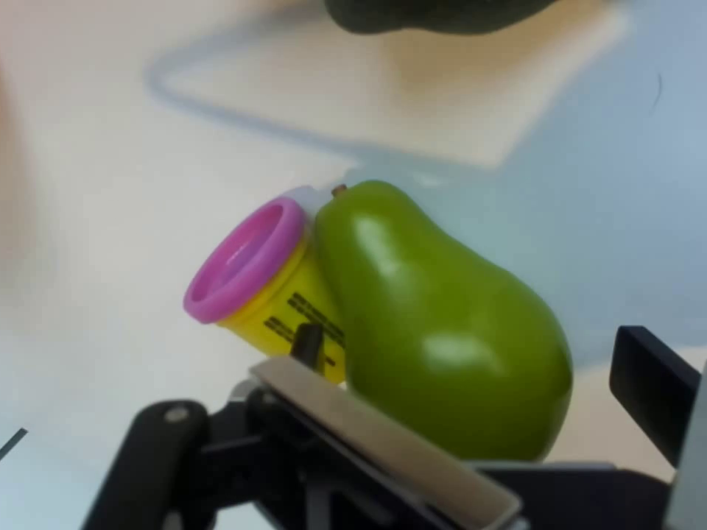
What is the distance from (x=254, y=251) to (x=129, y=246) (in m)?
0.10

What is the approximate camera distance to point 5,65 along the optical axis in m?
0.21

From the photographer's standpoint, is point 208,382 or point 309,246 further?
point 208,382

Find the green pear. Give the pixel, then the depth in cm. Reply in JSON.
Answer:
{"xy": [447, 317], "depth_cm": 14.1}

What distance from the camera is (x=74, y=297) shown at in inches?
11.99

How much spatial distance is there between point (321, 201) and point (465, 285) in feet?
0.22

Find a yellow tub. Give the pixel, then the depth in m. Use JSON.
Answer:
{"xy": [289, 313], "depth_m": 0.160}

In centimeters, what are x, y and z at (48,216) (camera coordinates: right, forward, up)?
(-14.7, 26.4, 2.3)

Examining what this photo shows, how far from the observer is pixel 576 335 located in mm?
182

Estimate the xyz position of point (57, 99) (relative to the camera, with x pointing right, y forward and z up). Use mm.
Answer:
(-114, 211, 64)

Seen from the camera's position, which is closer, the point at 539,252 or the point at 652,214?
the point at 652,214

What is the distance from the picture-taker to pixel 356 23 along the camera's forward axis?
136mm

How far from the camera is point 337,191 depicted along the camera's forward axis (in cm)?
17.9

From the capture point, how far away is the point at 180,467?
0.09 m

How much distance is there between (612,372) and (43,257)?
277 millimetres

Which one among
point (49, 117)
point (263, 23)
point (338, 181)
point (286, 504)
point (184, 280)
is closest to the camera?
point (286, 504)

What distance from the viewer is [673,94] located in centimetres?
12.6

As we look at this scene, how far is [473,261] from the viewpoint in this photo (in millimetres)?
152

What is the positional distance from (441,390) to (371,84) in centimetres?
8.8
